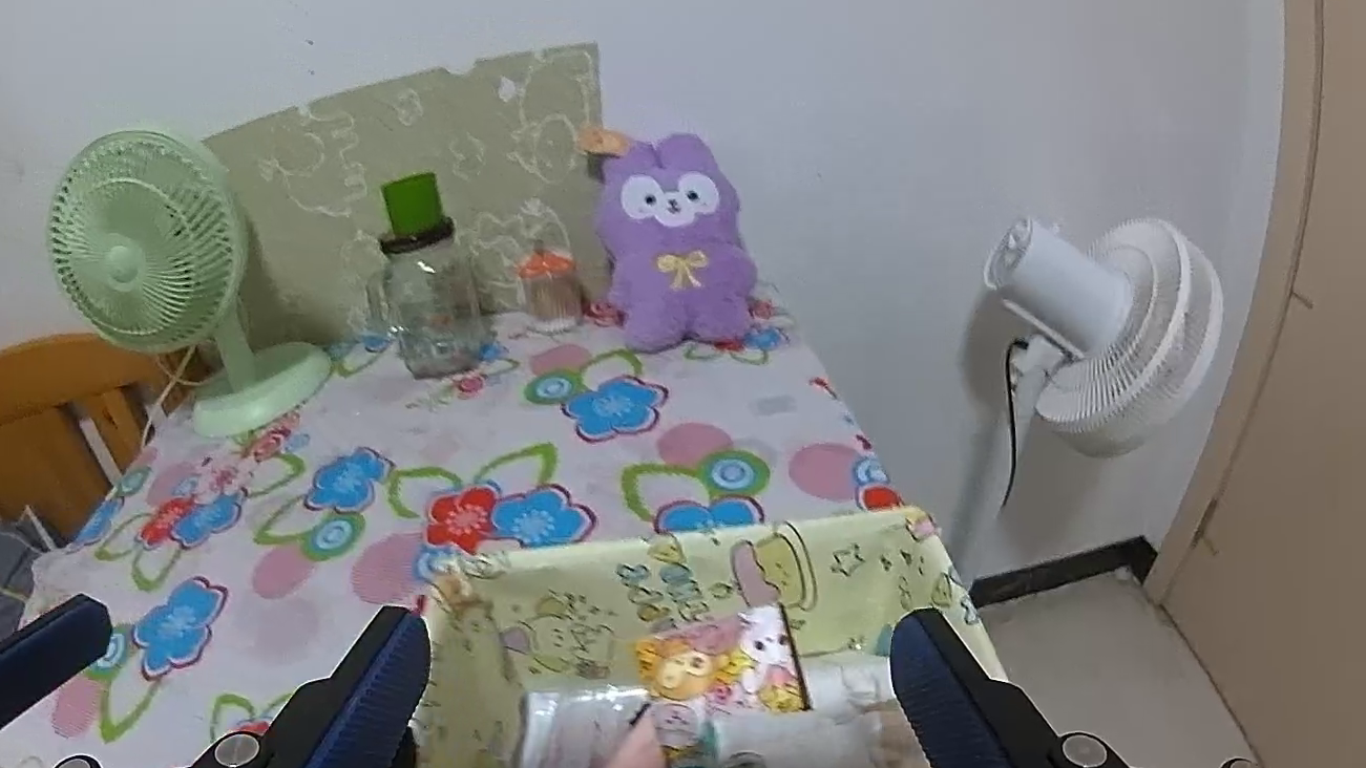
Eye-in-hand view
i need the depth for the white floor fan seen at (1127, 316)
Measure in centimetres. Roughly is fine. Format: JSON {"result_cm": 54}
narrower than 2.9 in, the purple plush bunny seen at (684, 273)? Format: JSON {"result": false}
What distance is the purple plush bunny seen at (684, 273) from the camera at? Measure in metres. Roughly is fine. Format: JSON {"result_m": 0.56}
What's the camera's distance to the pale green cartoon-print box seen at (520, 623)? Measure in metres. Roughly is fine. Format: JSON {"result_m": 0.26}
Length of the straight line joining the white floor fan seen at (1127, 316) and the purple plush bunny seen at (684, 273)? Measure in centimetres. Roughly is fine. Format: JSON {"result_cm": 47}
